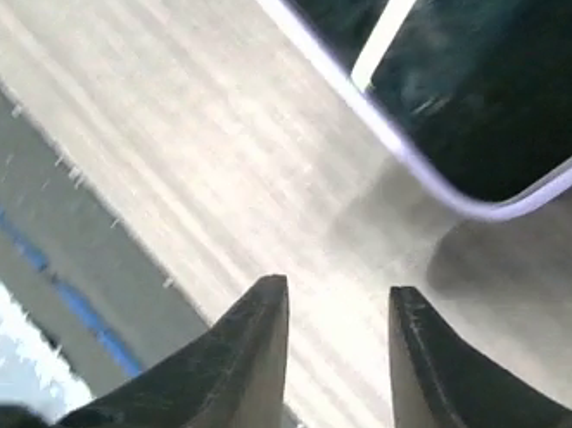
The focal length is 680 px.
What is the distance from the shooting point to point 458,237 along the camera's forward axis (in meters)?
0.138

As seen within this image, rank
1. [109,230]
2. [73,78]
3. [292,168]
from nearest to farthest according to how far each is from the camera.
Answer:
[292,168] < [73,78] < [109,230]

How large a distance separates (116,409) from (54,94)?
15.6cm

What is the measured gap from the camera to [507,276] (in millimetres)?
134

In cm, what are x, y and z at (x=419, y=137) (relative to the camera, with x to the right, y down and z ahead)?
(2.4, -1.4, 12.0)

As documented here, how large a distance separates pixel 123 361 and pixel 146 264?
0.202ft

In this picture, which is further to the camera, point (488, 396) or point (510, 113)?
point (510, 113)

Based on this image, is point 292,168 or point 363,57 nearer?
point 363,57

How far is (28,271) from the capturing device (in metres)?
0.284

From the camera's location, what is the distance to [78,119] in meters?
0.212

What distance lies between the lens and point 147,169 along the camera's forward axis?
0.657 feet

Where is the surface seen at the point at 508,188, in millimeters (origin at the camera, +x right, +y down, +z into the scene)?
(38, -4, 112)

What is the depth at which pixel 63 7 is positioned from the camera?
0.627ft

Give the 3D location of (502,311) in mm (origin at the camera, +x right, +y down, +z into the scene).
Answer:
(46, 21, 139)

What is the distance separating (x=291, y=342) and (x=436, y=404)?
0.116 metres

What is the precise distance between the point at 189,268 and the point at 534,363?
0.109 m

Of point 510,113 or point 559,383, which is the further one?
point 559,383

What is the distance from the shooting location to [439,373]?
9.0cm

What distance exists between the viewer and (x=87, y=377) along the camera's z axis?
0.298 meters

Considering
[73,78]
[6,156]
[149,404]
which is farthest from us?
[6,156]

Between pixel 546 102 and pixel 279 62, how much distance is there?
6.5 cm

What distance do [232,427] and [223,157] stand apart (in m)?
0.104

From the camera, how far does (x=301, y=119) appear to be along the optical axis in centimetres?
15.2
